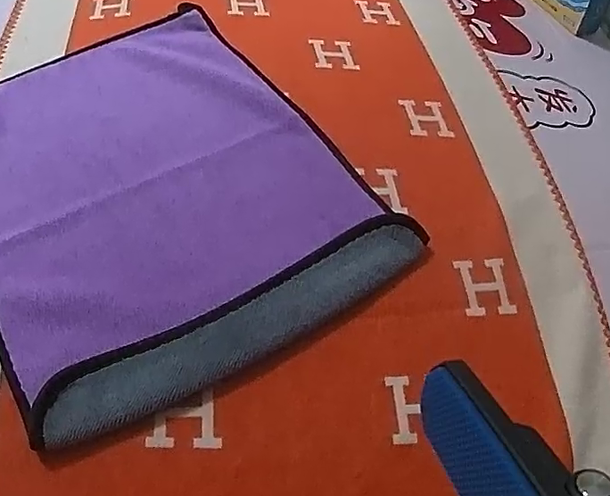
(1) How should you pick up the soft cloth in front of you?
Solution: Pinch it gently by an edge or corner and lift slowly so it doesn't bunch up.
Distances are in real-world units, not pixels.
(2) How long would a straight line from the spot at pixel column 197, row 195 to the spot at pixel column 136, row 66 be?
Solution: 16.6 cm
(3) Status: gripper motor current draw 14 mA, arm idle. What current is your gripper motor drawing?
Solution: My gripper motor is drawing 14 mA.
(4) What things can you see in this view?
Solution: I can see a purple and grey cloth with dark edging, an orange and cream fabric with a letter pattern, part of a white surface with red and black printing, and a blue and black gripper finger.
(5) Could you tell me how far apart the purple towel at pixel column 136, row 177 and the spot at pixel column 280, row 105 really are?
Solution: 14.3 cm
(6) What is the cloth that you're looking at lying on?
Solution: An orange fabric with pale H letters
